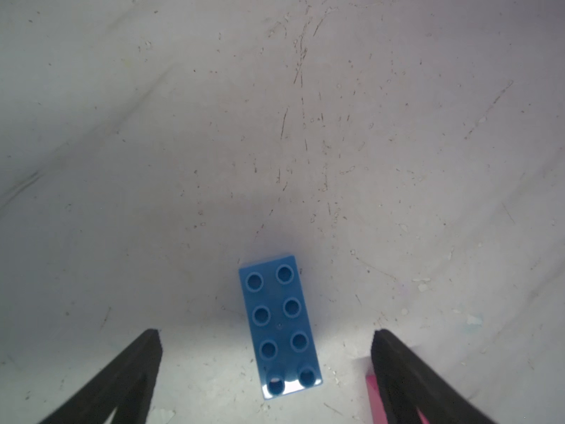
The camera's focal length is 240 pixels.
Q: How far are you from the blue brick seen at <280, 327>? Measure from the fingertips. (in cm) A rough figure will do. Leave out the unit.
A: 3
